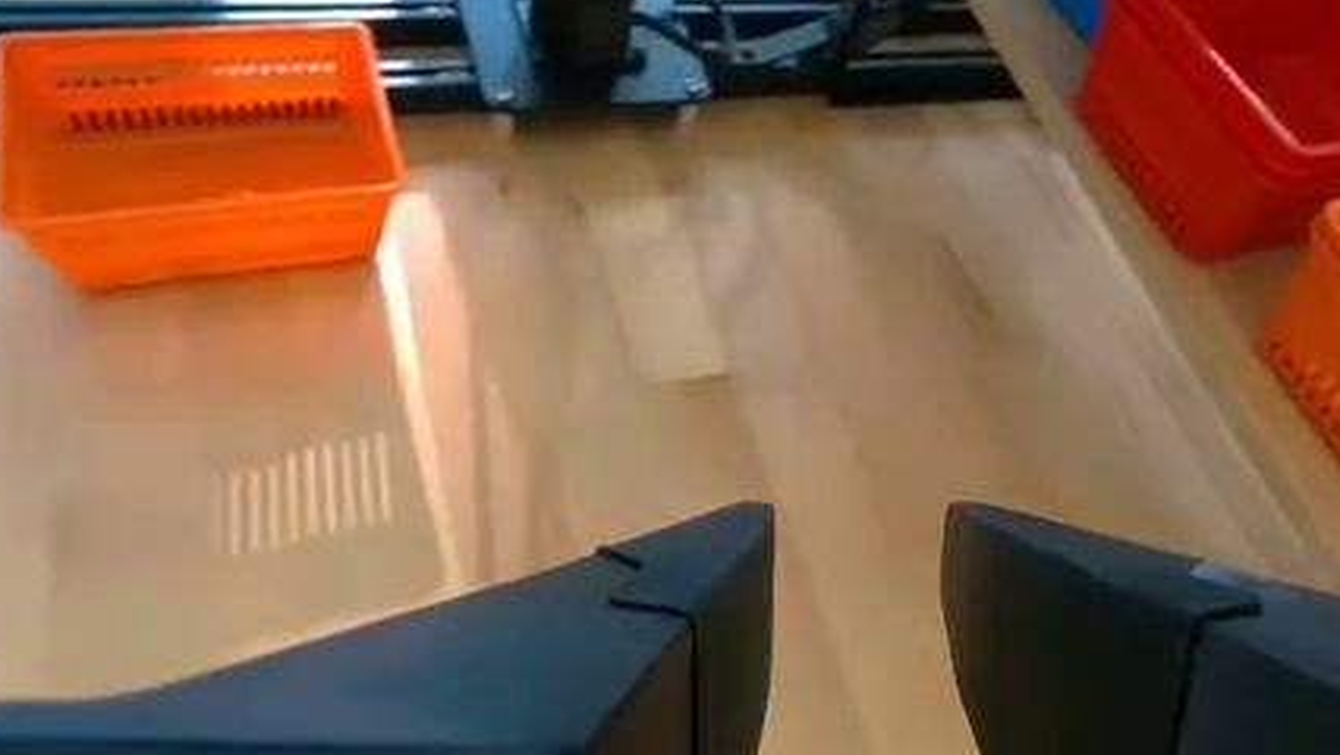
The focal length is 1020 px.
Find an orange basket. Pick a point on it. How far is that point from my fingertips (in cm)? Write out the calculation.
Where the fingertips would meet: at (864, 559), depth: about 11.0 cm
Orange basket: at (199, 158), depth: about 49.9 cm
Forward = object depth - fingertip depth = 49.9 - 11.0 = 38.9 cm
Right of the fingertips: about -29.1 cm
Down from the fingertips: about -12.9 cm
Total distance = sqrt(forward^2 + right^2 + down^2) = sqrt(38.9^2 + (-29.1)^2 + (-12.9)^2) = 50.3 cm
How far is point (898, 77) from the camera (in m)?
0.656
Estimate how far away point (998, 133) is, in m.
0.690
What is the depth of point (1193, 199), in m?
0.386
